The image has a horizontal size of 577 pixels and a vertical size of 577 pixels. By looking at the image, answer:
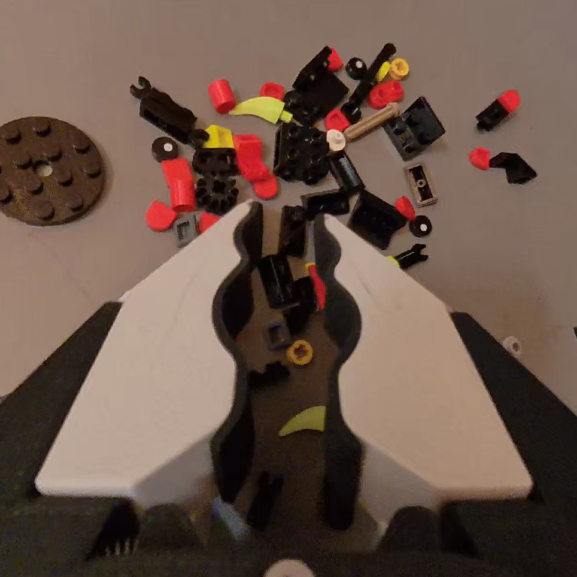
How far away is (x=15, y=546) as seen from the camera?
0.060m

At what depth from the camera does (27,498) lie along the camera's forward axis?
0.065 meters

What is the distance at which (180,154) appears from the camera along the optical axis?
0.496 feet

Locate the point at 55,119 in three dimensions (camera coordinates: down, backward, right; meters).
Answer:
(-0.050, -0.138, -0.067)

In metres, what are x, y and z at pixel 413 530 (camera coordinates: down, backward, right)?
(0.029, -0.060, 0.015)

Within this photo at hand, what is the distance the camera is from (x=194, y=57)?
15.9 centimetres

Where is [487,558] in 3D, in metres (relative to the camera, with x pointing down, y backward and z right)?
(0.031, -0.058, 0.023)

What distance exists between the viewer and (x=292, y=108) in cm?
16.4

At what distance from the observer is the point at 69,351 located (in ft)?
0.283

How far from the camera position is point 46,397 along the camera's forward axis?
0.256 feet

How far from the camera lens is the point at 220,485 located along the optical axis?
0.238ft

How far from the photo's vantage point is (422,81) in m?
0.189
